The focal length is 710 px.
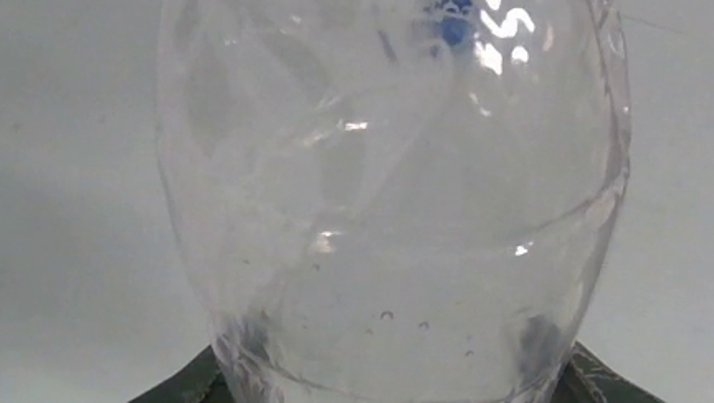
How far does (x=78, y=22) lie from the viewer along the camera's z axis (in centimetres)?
45.5

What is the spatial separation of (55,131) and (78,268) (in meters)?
0.086

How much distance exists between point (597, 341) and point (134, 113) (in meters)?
0.289

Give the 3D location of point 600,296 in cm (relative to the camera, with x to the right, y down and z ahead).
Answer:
(12.0, 4.7, 33.9)

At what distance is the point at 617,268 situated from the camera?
1.116ft

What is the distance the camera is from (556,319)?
0.348 m

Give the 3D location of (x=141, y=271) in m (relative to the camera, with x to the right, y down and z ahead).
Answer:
(-0.119, 0.040, 0.406)

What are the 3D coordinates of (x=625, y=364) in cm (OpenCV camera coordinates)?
(13.0, 7.8, 32.9)

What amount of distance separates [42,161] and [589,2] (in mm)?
327

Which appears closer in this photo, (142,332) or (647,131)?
(647,131)

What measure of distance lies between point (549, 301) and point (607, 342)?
0.117 feet

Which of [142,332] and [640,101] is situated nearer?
[640,101]

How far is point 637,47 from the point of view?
1.189 feet

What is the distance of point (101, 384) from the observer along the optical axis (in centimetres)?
39.6

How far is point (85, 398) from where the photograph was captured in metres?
0.397

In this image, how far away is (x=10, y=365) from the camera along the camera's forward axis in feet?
1.356

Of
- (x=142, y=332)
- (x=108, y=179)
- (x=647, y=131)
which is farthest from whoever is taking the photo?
(x=108, y=179)

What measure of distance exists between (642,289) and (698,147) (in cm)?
7.7

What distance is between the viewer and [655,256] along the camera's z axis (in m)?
0.337

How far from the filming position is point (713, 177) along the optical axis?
0.338 meters

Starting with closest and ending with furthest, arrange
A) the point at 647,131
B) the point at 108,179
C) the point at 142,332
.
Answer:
the point at 647,131 → the point at 142,332 → the point at 108,179

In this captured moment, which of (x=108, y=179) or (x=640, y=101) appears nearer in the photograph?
(x=640, y=101)

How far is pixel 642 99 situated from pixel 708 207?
6.4cm
